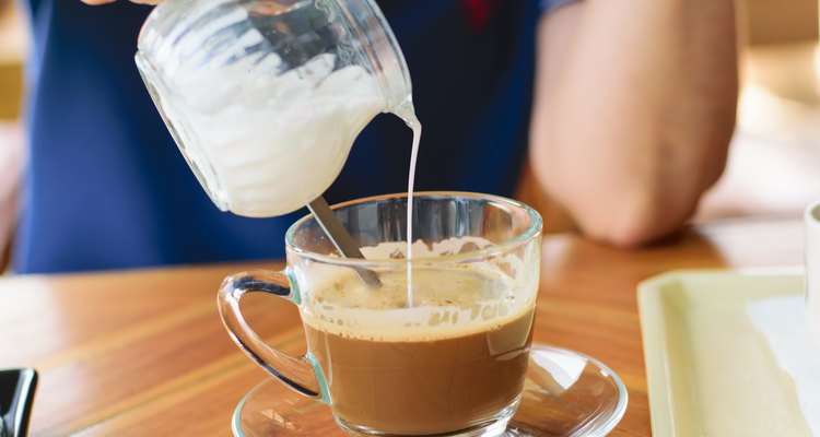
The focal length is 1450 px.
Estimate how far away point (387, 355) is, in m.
0.46
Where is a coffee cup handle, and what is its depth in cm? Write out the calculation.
Pixel: (255, 344)
Endpoints: (233, 274), (328, 403)
Size in pixels = √((328 − 233)² + (403 − 274)²) = 160 px
True size ≈ 5.3 cm
Distance from the camera = focal length × true size ÷ size in pixels = 1450 × 5.3 ÷ 160 = 48.0 cm
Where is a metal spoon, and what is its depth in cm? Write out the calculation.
Pixel: (341, 238)
Endpoints: (313, 200), (376, 286)
Size in pixels = √((376 − 313)² + (286 − 200)²) = 107 px
True size ≈ 3.5 cm
Distance from the camera = focal length × true size ÷ size in pixels = 1450 × 3.5 ÷ 107 = 47.4 cm
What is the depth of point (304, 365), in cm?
49.1
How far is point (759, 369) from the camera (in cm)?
51.6
